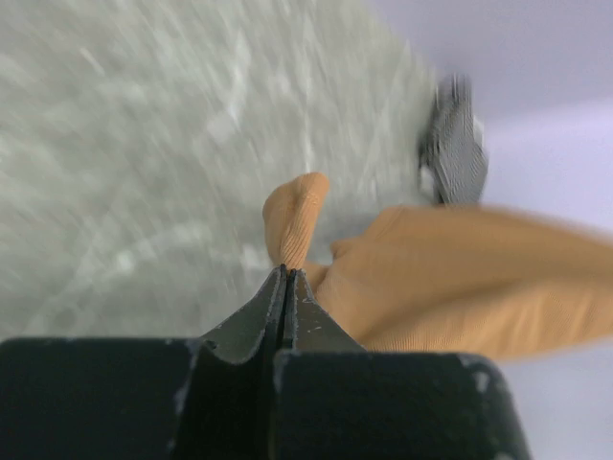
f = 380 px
the spot at pixel (561, 34) camera depth: 57.5 centimetres
the spot at pixel (166, 302) depth estimate: 37.2 centimetres
the spot at pixel (109, 293)-the spot at pixel (231, 231) closer to camera: the spot at pixel (109, 293)
camera depth of the spot at pixel (301, 238): 17.8 centimetres
farthest of the spot at pixel (374, 51) and the spot at pixel (68, 327): the spot at pixel (374, 51)
d(the spot at pixel (68, 327), the spot at pixel (301, 238)): 25.4 centimetres
3D distance between the spot at pixel (561, 34) and the spot at pixel (166, 302): 68.5 centimetres
